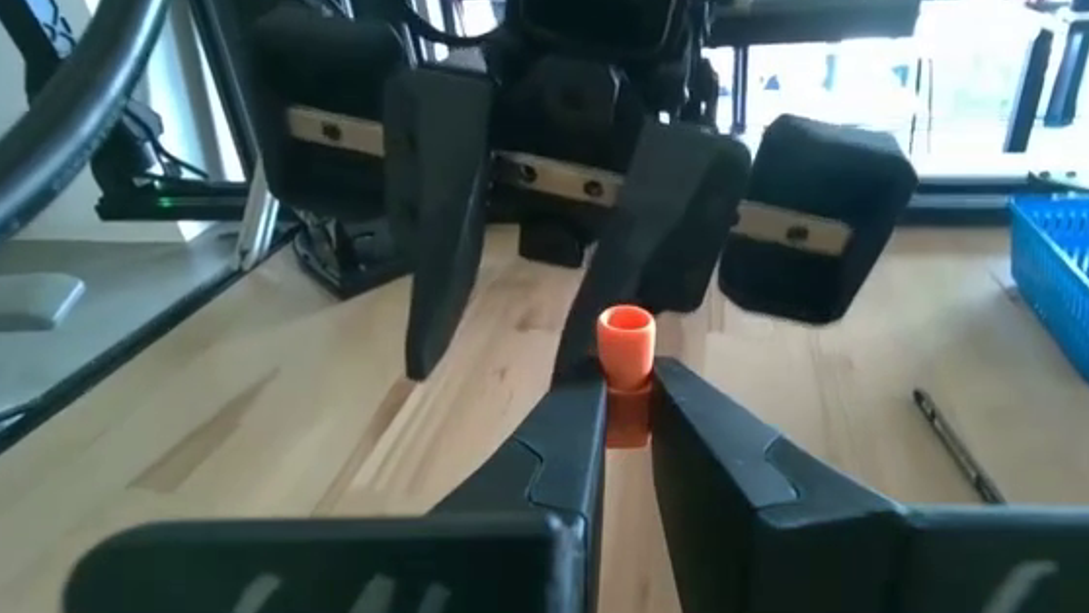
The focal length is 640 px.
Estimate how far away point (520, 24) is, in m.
0.184
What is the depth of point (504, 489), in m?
0.062
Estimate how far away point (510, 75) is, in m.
0.188
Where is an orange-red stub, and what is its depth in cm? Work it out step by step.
Location: (627, 323)
Edges: (626, 305), (626, 448)
Apparent size = 448 - 305 = 143 px
True size: about 2.3 cm
Depth = focal length * true size / apparent size = 640 * 2.3 / 143 = 10.3 cm
